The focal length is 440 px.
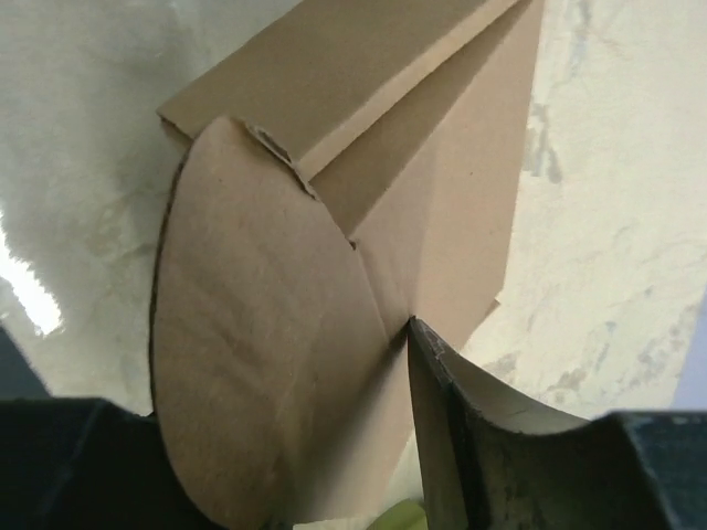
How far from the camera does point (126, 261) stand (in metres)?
0.18

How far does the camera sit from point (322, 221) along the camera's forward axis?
78 millimetres

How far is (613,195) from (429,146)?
1.138 ft

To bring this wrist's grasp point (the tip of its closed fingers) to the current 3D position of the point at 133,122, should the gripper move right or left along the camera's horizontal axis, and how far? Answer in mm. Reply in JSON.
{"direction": "left", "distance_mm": 86}

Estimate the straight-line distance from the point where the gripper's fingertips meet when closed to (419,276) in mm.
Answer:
38

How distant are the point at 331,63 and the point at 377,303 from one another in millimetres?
56

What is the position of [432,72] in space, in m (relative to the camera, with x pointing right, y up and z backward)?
(0.016, 0.047, -0.101)

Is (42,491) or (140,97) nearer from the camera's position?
(42,491)

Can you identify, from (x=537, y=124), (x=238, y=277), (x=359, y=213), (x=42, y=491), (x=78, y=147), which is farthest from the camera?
(x=537, y=124)

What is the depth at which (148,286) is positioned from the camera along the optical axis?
18.9cm

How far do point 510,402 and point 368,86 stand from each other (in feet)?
0.22

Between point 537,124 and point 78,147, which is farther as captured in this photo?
point 537,124

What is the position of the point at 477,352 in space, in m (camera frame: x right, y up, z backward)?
(0.092, -0.065, -0.347)

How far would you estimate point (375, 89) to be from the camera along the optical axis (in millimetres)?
90

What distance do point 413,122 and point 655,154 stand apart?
39.5 centimetres

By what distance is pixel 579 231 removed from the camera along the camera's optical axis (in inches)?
14.35

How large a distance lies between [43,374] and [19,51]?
0.12 metres

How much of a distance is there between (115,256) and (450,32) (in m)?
0.15

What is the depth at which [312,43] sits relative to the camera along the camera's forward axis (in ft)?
0.34

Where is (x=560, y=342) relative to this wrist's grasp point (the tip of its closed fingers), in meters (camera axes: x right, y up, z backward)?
(0.194, -0.051, -0.271)

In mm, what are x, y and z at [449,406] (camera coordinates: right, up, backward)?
(15, -23, -73)

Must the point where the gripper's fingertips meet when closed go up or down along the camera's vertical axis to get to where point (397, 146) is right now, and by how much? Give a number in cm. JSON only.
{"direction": "up", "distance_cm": 4.5}

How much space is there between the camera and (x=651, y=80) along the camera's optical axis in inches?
13.50

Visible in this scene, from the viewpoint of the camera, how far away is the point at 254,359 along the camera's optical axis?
0.06 m

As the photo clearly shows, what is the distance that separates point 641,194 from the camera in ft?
1.32

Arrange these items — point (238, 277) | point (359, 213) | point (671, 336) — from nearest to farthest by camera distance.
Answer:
point (238, 277)
point (359, 213)
point (671, 336)

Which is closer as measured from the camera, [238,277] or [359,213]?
[238,277]
